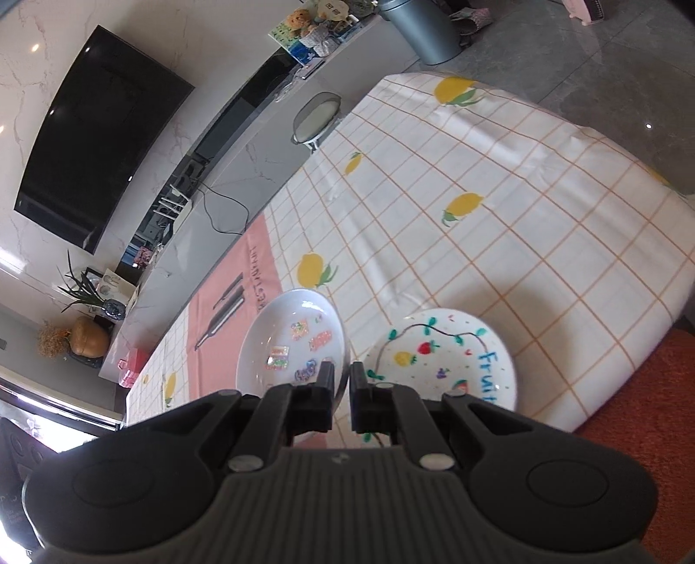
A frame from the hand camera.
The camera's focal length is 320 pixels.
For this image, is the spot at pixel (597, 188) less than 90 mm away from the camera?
Nope
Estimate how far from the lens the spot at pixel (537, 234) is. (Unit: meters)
Roughly 0.243 m from the viewpoint.
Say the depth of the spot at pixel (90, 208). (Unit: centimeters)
Looks like 141.0 cm.
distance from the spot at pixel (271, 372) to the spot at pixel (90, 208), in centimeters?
approx 194.6 cm
